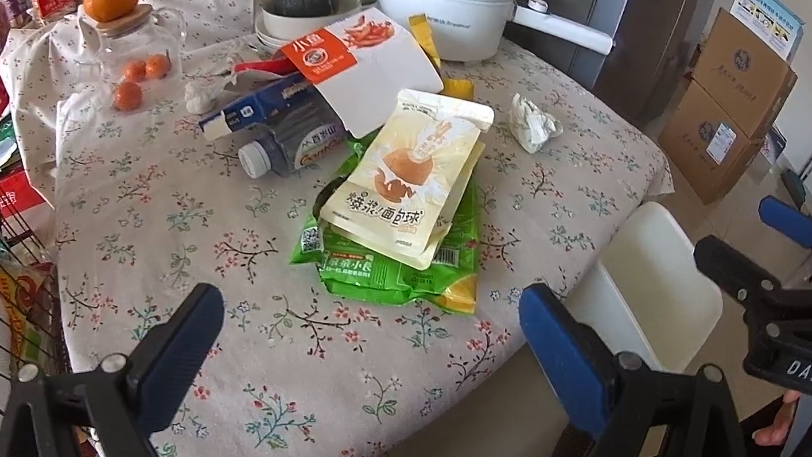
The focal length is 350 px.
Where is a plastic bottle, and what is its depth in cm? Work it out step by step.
Position in the image: (304, 132)
Endpoints: (243, 167), (336, 115)
Apparent size = √((336 − 243)² + (167 − 115)²) = 107 px
Physical size ≈ 10.0 cm
Depth = focal length × physical size ÷ apparent size = 350 × 10.0 ÷ 107 = 32.7 cm
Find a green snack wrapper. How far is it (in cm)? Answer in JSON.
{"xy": [355, 272], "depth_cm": 25.8}
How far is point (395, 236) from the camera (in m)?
0.252
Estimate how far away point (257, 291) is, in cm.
25.5
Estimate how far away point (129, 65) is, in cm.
42.3
